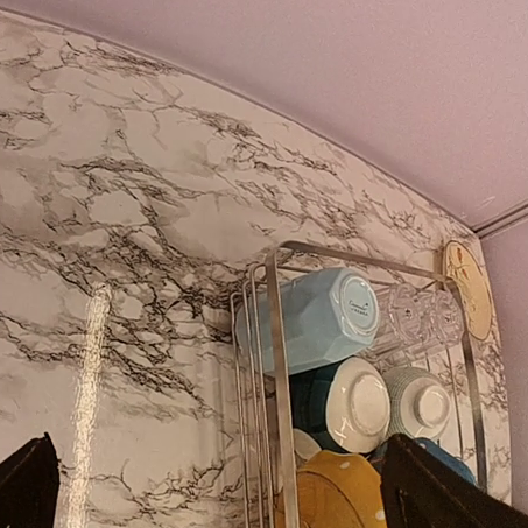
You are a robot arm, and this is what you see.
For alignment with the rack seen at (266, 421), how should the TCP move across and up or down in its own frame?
Shift 4.5cm to the right and 18.8cm down.
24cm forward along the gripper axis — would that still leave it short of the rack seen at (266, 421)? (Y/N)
N
